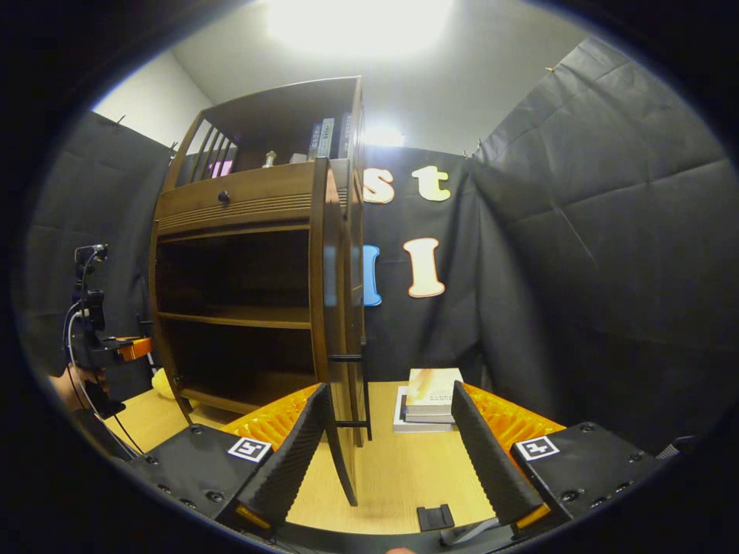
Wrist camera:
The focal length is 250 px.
**Question:** I'd like the distance from the camera to pixel (459, 325).
**Answer:** ~110.3 centimetres.

**Question:** I'd like the distance from the camera to pixel (306, 222).
**Answer:** ~46.8 centimetres.

**Question:** I'd like the distance from the camera to pixel (378, 237).
**Answer:** ~116.4 centimetres.

**Question:** I'd like the distance from the camera to pixel (422, 204).
**Answer:** ~120.7 centimetres.

**Question:** I'd like the distance from the camera to pixel (546, 401).
**Answer:** ~56.4 centimetres.

**Question:** I'd like the distance from the camera to pixel (415, 215).
**Answer:** ~119.2 centimetres.

**Question:** In this picture, how far from the camera is pixel (385, 325)?
**Answer:** ~112.8 centimetres.

**Question:** need distance pixel (385, 325) to pixel (306, 222)
**Answer:** ~78.5 centimetres.

